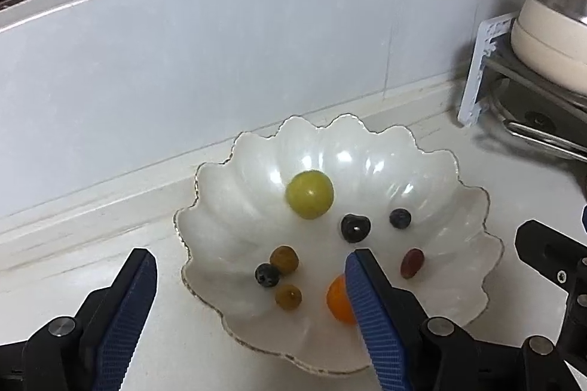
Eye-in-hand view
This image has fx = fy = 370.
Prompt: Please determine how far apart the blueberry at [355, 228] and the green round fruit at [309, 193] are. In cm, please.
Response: about 6.0 centimetres

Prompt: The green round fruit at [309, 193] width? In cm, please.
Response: about 4.8 centimetres

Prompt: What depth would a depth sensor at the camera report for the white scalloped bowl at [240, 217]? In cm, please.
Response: about 36.9 centimetres

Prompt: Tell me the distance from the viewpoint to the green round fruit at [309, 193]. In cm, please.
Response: about 36.5 centimetres

